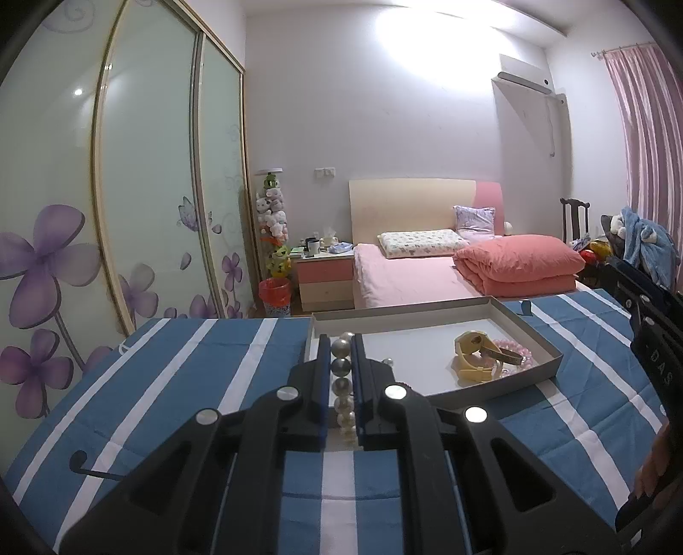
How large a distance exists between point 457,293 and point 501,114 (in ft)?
6.829

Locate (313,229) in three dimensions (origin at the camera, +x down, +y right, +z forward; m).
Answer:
(-0.426, -0.239, 2.227)

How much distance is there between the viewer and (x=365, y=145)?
2.015m

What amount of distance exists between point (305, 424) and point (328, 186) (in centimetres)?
221.4

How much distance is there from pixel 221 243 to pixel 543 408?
1.765 metres

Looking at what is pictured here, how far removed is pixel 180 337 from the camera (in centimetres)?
41.5

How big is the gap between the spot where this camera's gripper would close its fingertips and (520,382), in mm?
243

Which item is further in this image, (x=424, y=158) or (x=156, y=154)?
(x=424, y=158)

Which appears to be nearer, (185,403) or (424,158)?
(185,403)

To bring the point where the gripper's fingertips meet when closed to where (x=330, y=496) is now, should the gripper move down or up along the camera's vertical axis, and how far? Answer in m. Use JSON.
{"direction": "down", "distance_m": 0.143}

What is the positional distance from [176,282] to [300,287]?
3.441 feet

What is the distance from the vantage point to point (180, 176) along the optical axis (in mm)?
1125

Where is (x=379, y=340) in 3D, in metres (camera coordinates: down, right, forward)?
(0.092, 0.057, 0.384)

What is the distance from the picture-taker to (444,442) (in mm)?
60

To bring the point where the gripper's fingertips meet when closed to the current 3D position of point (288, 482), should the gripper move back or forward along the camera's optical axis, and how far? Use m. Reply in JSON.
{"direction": "forward", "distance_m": 0.042}

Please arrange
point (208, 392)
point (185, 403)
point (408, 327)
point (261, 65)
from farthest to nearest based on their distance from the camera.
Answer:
point (261, 65) → point (408, 327) → point (208, 392) → point (185, 403)

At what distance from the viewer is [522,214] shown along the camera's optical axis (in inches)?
85.10

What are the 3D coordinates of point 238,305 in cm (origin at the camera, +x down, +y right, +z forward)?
(19.7, -75.5, 181.9)

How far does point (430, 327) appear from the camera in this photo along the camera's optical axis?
0.403 m

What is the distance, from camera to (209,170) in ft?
4.620

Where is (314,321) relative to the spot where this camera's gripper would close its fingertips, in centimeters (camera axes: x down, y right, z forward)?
(3.3, -4.2, 27.9)

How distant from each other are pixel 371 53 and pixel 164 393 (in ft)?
8.817

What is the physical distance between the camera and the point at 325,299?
6.732 ft

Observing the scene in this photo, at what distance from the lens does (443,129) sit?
6.405 ft

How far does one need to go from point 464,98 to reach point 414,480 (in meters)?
2.751

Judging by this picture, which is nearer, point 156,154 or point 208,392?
point 208,392

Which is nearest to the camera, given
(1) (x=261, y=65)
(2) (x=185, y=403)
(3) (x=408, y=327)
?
(2) (x=185, y=403)
